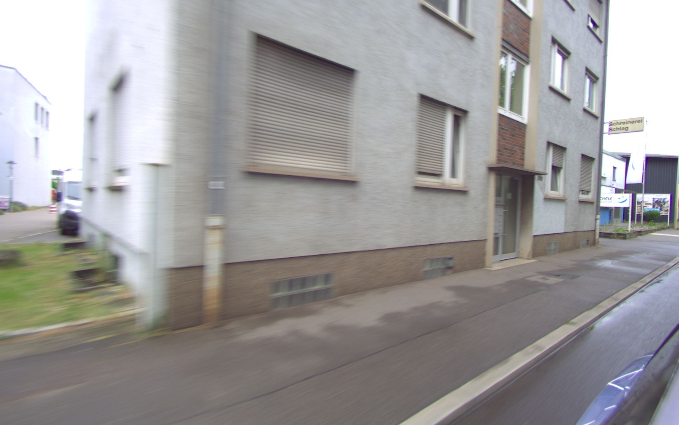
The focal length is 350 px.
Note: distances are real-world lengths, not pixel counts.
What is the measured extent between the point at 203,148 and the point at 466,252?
18.9 ft

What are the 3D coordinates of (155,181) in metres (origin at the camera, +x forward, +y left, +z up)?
(3.63, 1.89, 0.30)

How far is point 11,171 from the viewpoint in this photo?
24.9 meters

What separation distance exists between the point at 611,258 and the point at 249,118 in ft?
35.2

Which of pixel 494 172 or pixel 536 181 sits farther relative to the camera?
pixel 536 181

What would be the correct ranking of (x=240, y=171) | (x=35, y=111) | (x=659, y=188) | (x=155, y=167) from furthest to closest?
(x=35, y=111), (x=659, y=188), (x=240, y=171), (x=155, y=167)

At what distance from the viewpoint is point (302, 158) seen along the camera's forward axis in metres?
4.77

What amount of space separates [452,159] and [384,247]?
2.57 meters

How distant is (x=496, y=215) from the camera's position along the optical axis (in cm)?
865

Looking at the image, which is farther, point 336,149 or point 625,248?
point 625,248

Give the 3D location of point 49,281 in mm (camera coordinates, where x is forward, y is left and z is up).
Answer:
(5564, 4587, -1053)

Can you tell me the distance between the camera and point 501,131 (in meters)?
8.68

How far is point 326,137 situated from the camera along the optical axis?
16.6ft

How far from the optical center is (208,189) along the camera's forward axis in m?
3.88

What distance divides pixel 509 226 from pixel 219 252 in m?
8.66

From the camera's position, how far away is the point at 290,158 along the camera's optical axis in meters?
4.66

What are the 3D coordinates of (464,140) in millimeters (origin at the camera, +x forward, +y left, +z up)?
(7485, -2616, 1461)

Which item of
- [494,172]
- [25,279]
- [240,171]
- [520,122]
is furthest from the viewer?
[520,122]

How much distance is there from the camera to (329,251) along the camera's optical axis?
5077 millimetres

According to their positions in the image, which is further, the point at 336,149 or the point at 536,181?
the point at 536,181

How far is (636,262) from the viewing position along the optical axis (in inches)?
371

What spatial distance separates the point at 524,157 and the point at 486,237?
2.92 meters

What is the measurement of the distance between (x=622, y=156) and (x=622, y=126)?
18.5 meters
